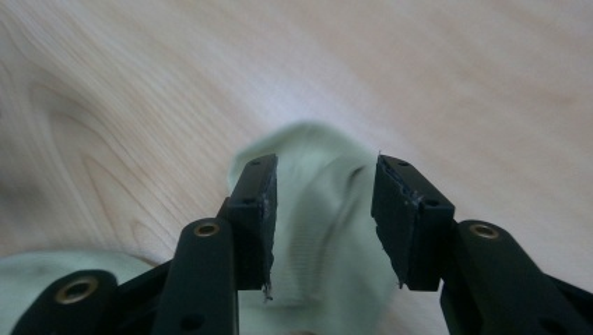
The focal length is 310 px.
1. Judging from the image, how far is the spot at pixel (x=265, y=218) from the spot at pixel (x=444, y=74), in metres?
0.162 m
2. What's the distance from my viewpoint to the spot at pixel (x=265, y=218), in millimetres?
77 mm
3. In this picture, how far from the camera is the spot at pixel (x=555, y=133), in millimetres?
169 mm
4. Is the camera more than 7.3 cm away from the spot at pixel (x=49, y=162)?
yes
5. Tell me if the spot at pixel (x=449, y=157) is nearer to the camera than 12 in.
yes
